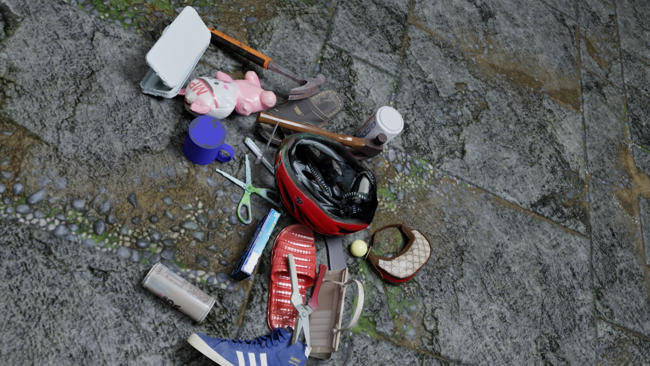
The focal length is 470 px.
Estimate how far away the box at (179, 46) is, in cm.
104.3
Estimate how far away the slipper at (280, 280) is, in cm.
100.4
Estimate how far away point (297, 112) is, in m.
1.127
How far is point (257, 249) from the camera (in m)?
0.969
